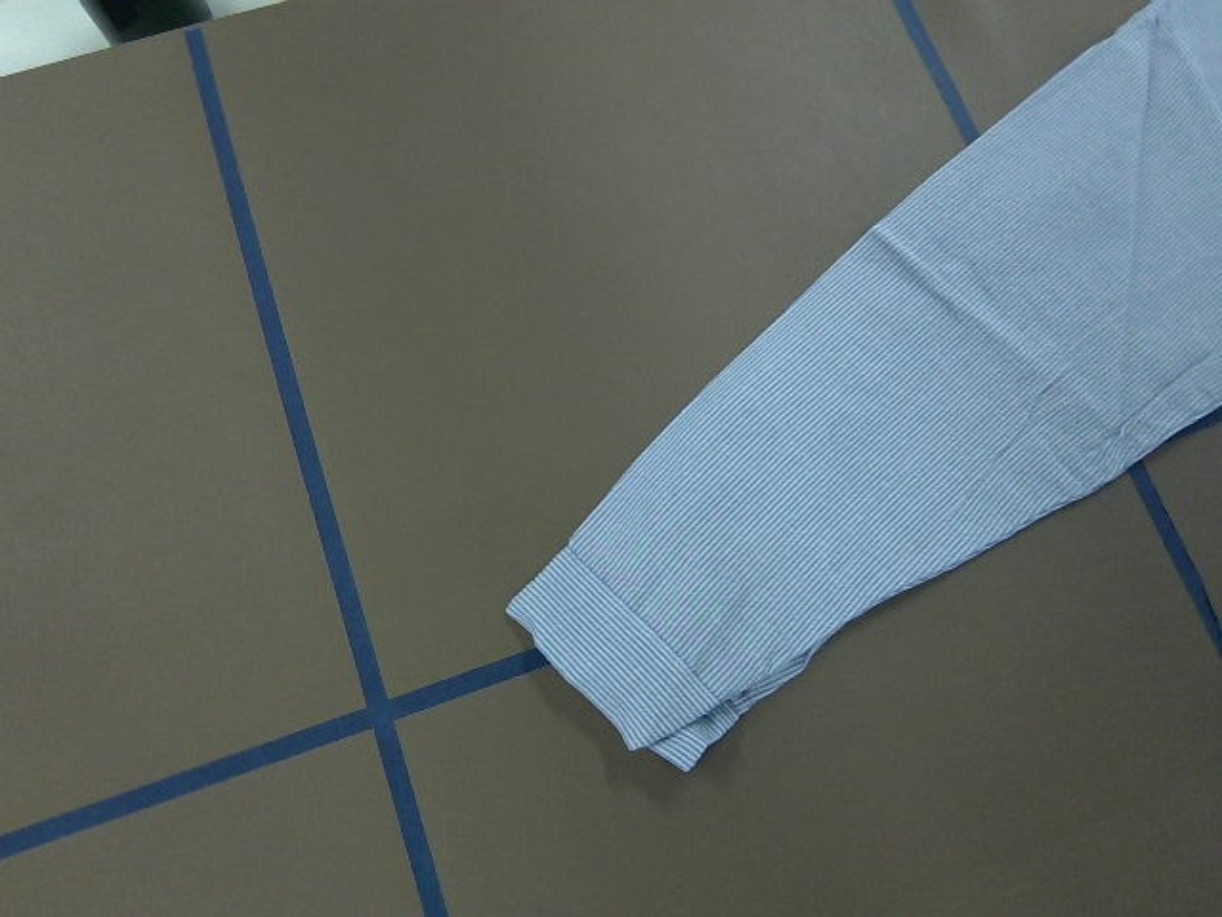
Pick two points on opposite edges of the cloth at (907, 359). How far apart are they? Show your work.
Real span ≈ 16.8 cm
Edges: (832, 266), (1036, 519)
Span in the image = √((1036 − 832)² + (519 − 266)²) = 325 px
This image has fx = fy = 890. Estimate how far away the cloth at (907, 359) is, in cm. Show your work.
Depth = focal length × real span / span in the image = 890 × 16.8 / 325 = 46.0 cm
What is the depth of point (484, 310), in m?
0.469
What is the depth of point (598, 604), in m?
0.429
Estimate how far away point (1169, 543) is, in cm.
45.2
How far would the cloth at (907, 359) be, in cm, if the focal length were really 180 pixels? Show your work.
Depth = focal length × real span / span in the image = 180 × 16.8 / 325 = 9.3 cm
